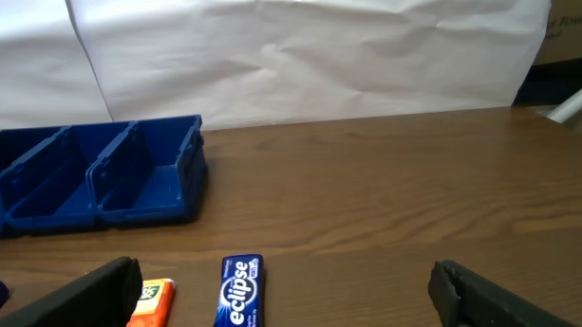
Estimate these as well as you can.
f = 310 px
Seen from the camera, the tray at (148, 181) lies at a depth of 455 millimetres.
From the viewpoint, the white sheet at (300, 58) is farther than point (514, 265) by approximately 260 millimetres.
The range from the camera to point (415, 314) is 260 millimetres.
